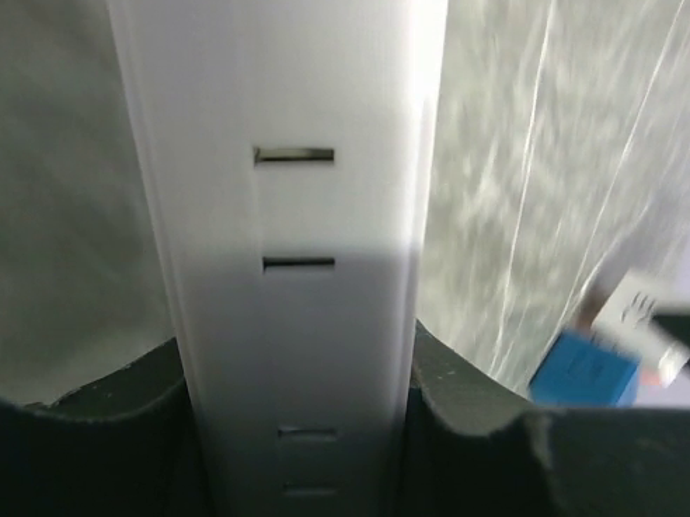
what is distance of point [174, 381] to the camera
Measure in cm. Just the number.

8.4

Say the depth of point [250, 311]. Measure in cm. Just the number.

6.7

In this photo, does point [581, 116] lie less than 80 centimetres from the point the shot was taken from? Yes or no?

Yes

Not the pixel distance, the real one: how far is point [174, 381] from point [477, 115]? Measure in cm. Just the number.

21.2

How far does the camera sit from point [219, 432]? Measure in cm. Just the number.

8.0

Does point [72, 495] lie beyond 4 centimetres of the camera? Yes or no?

Yes

